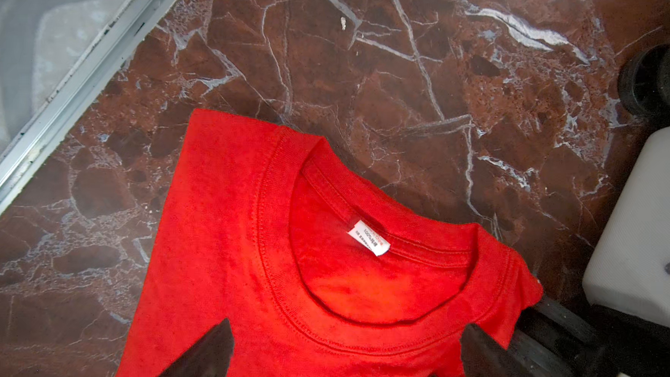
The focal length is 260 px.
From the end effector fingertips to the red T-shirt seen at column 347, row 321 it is 8.7 cm.
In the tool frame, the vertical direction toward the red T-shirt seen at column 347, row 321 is down.
